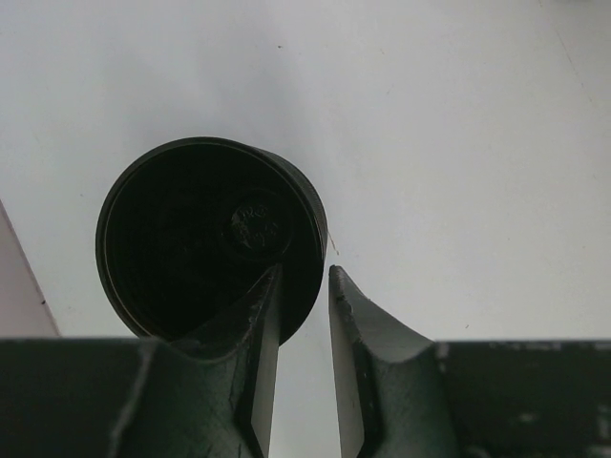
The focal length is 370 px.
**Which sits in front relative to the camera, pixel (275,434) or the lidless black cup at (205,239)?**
The lidless black cup at (205,239)

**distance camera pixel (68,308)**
30.8 centimeters

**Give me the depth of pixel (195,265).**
19.3 centimeters

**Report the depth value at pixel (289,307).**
15.3 centimeters

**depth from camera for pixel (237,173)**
20.2 centimeters

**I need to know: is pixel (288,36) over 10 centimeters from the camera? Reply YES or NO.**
YES

